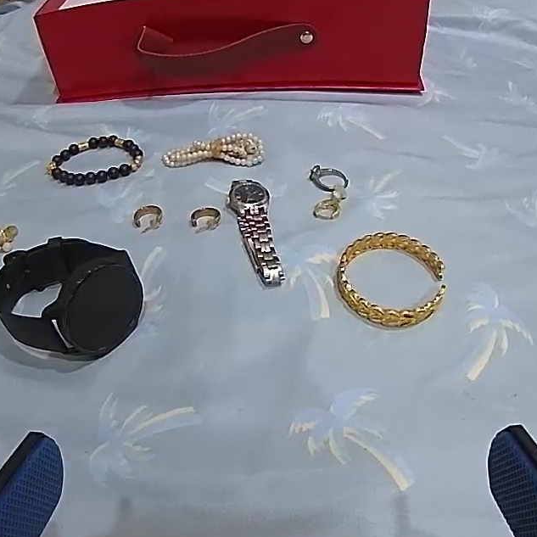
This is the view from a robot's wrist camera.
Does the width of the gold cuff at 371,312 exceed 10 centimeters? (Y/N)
N
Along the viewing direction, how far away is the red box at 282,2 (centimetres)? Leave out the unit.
35.6
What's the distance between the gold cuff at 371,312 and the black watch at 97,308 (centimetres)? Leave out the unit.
12.8
